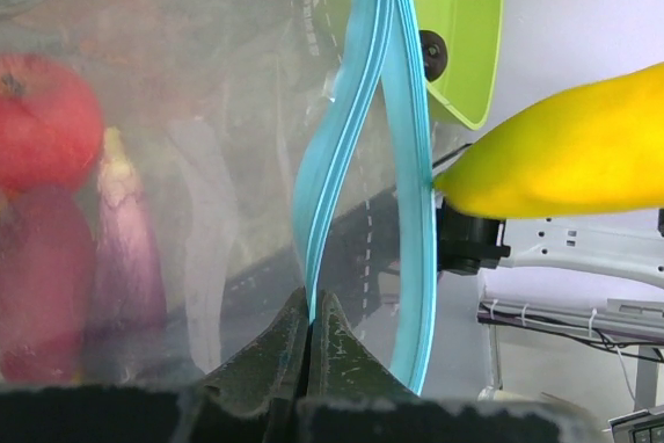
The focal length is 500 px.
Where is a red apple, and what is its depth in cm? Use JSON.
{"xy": [13, 122], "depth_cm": 28.5}
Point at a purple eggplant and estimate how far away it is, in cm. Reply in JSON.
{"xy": [125, 319], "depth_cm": 33.8}
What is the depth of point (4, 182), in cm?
28.4
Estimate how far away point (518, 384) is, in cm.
103.6
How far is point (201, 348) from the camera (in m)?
0.394
